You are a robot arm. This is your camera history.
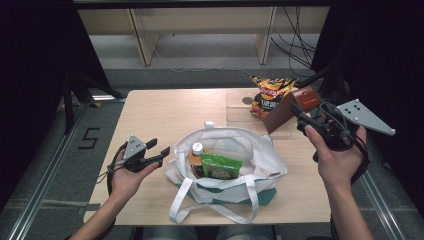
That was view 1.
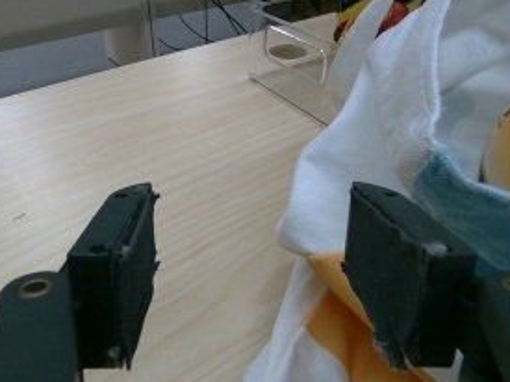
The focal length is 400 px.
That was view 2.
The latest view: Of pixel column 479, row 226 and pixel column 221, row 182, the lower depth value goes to pixel column 479, row 226.
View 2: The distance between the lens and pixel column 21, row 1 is 1.227m.
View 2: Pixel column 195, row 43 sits 2.064m from the camera.
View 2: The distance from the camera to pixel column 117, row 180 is 0.302m.
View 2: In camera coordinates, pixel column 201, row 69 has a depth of 0.465m.
